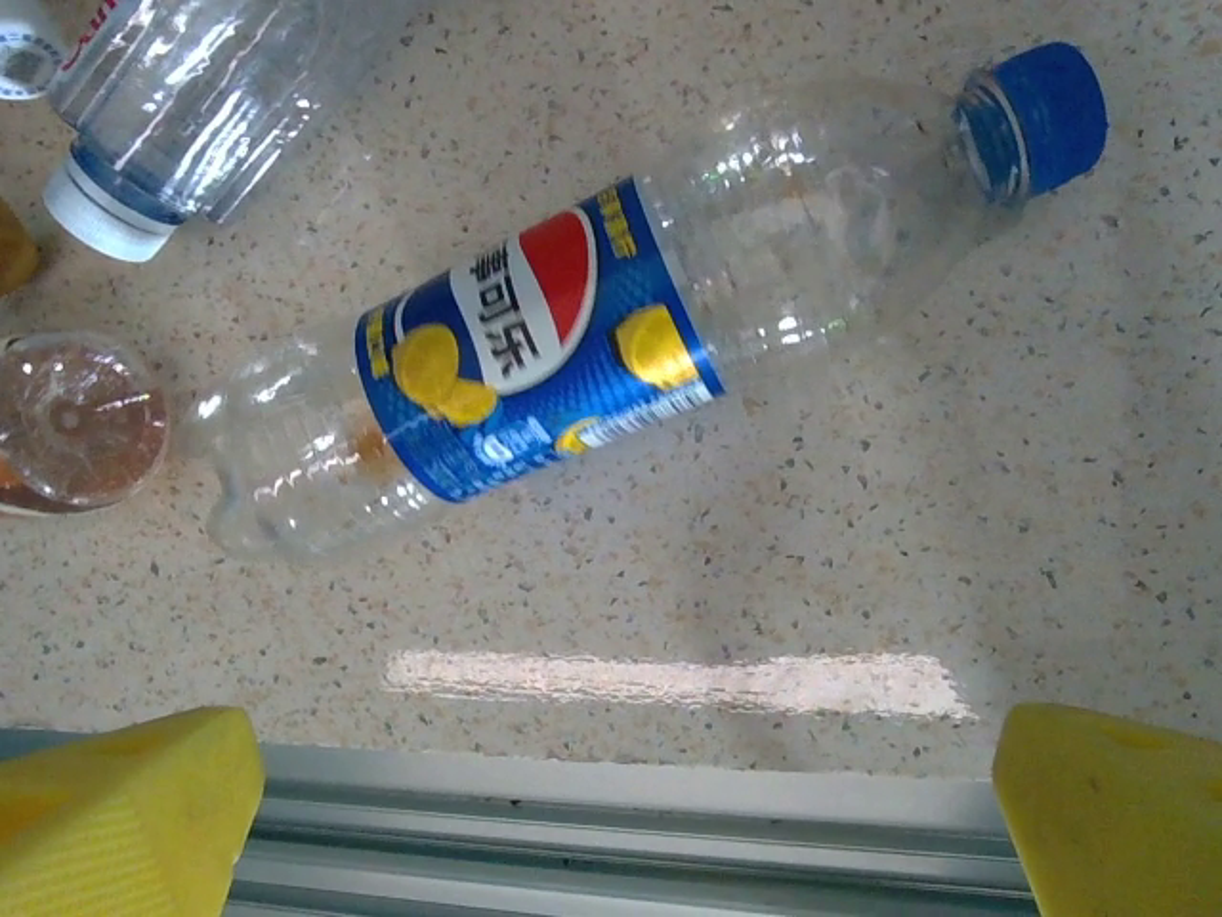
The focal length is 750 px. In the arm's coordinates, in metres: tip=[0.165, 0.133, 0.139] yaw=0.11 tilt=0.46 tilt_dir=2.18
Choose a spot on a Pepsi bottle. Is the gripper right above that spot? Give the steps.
Pepsi bottle: at (554, 363)
Spot straight below the gripper: (727, 559)
Offset right in the image ≈ -0.033 m
Offset up in the image ≈ 0.054 m
Image right, in the arm's axes = (cos(yaw), sin(yaw)) = (cos(0.11), sin(0.11)) = (0.994, 0.110)
Image up, in the arm's axes = (-sin(yaw), cos(yaw)) = (-0.110, 0.994)
Move = offset right × image right + offset up × image up = -0.033 × (0.994, 0.110) + 0.054 × (-0.110, 0.994) = (-0.039, 0.050) m
Target = tip + move = (0.165, 0.133) + (-0.039, 0.050) = (0.126, 0.183) m
Length of the move = √((-0.039)² + 0.050²) = 0.063 m
Lined up (within 0.02 m)? 0.063 ≥ 0.02, so no
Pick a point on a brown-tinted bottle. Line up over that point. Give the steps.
Brown-tinted bottle: at (69, 419)
Spot straight below the gripper: (727, 559)
Offset right in the image ≈ -0.199 m
Offset up in the image ≈ 0.044 m
Image right, in the arm's axes = (cos(yaw), sin(yaw)) = (cos(0.11), sin(0.11)) = (0.994, 0.110)
Image up, in the arm's axes = (-sin(yaw), cos(yaw)) = (-0.110, 0.994)
Move = offset right × image right + offset up × image up = -0.199 × (0.994, 0.110) + 0.044 × (-0.110, 0.994) = (-0.203, 0.022) m
Target = tip + move = (0.165, 0.133) + (-0.203, 0.022) = (-0.038, 0.155) m
Length of the move = √((-0.203)² + 0.022²) = 0.204 m
Lined up before the move (within 0.02 m)? 0.204 ≥ 0.02, so no
